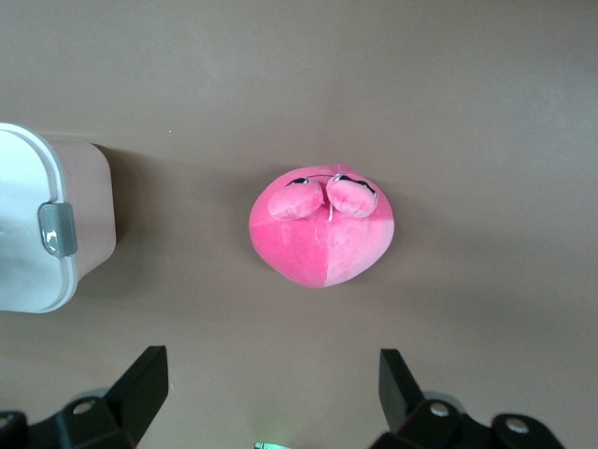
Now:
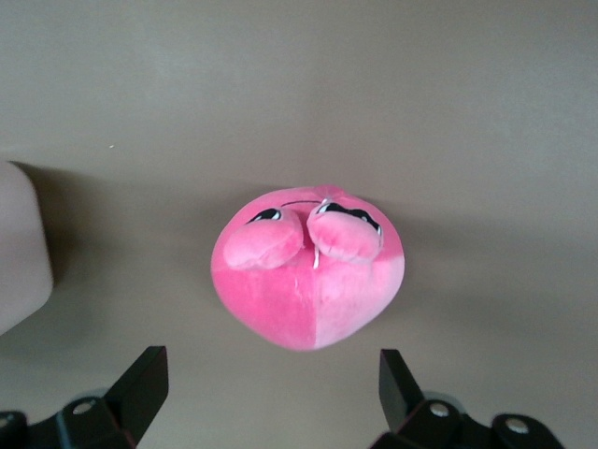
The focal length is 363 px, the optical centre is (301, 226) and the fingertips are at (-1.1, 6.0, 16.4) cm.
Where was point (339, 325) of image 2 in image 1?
[344, 264]
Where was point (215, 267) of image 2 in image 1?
[253, 223]
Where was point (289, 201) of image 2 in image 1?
[311, 175]
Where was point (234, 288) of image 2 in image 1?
[269, 237]
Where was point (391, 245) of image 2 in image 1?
[384, 209]
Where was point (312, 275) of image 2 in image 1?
[327, 226]
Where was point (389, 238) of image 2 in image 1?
[382, 203]
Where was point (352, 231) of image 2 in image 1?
[357, 192]
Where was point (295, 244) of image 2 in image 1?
[318, 200]
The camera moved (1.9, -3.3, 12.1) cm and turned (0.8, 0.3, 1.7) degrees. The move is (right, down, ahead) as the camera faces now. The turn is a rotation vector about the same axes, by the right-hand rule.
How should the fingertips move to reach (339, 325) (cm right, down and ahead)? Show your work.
Match in image 1: (344, 264)
Lens distortion: small
With the camera's turn undone = (344, 264) rotated by (-0.8, -0.3, -1.7) degrees = (343, 268)
Shift in y = 268 - 325 = -57 px
Pixels from centre = 268 - 226 = 42 px
Depth = (focal length * move down - pixels from centre * move ahead) / shift = (363 * (-3.3) - 42 * 12.1) / (-57) = (-1197.9 - 508.2) / (-57) = -1706.1 / (-57) = 29.9 cm
Right of the camera = (x - centre x) * depth / focal length = (339 - 301) * 29.9 / 363 = 3.1 cm
Down from the camera = (y - centre y) * depth / focal length = (325 - 226) * 29.9 / 363 = 8.2 cm
From the fingertips = (right, down, depth) - fingertips = (3.1, 8.2, 29.9) - (-1.1, 6.0, 16.4) = (4.2, 2.2, 13.5) cm
Between the fingers? no
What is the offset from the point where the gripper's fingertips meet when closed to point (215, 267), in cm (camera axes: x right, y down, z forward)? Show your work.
Match in image 1: (253, 223)
Lens distortion: small
With the camera's turn undone = (253, 223) rotated by (-0.8, -0.3, -1.7) degrees = (251, 230)
Shift in y = 230 - 267 = -37 px
Pixels from centre = 230 - 226 = 4 px
Depth = (focal length * move down - pixels from centre * move ahead) / shift = (363 * (-3.3) - 4 * 12.1) / (-37) = (-1197.9 - 48.4) / (-37) = -1246.3 / (-37) = 33.7 cm
Right of the camera = (x - centre x) * depth / focal length = (215 - 301) * 33.7 / 363 = -8.0 cm
Down from the camera = (y - centre y) * depth / focal length = (267 - 226) * 33.7 / 363 = 3.8 cm
From the fingertips = (right, down, depth) - fingertips = (-8.0, 3.8, 33.7) - (-1.1, 6.0, 16.4) = (-6.9, -2.2, 17.3) cm
Between the fingers? no
